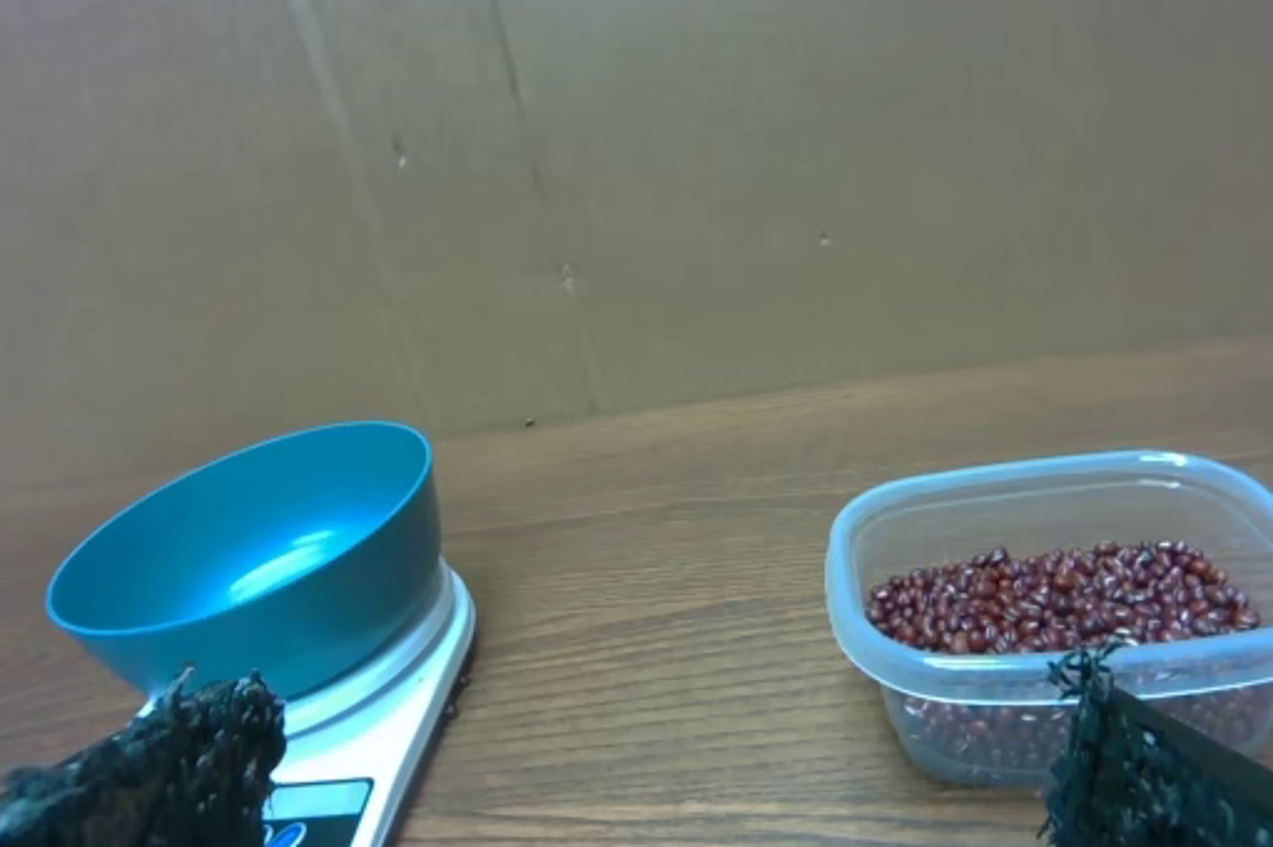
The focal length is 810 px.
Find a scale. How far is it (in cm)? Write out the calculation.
Location: (367, 721)
Endpoints: (300, 698), (425, 754)
Size in the image = √((425 - 300)² + (754 - 698)²) = 137 px
Real size ≈ 5.9 cm
Depth = focal length · real size / size in the image = 810 · 5.9 / 137 = 34.9 cm
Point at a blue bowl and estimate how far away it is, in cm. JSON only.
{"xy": [295, 506], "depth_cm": 44.1}
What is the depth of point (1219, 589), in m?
0.293
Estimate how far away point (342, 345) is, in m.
0.653
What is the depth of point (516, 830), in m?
0.308
